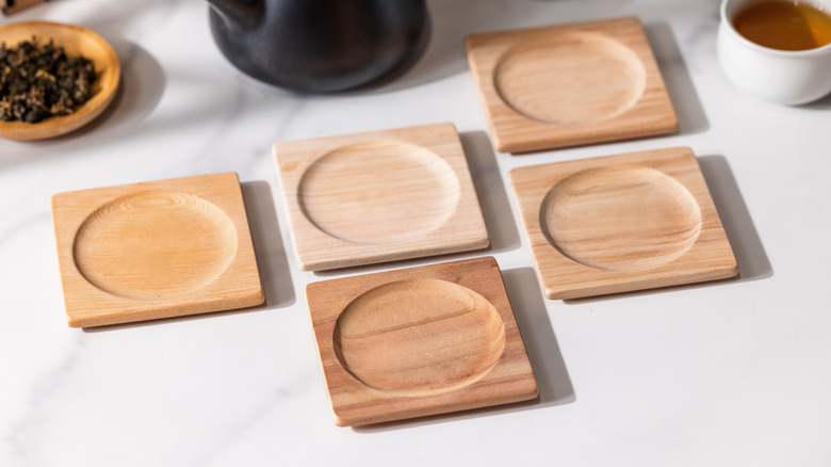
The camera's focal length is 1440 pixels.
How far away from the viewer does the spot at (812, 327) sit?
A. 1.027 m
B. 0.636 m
B
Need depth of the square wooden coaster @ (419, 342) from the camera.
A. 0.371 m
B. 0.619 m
B
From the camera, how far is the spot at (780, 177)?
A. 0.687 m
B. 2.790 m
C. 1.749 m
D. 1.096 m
A
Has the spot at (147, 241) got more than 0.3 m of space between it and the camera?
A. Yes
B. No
A
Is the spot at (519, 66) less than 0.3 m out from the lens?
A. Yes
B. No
B
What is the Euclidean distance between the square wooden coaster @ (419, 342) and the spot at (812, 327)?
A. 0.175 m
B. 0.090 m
A
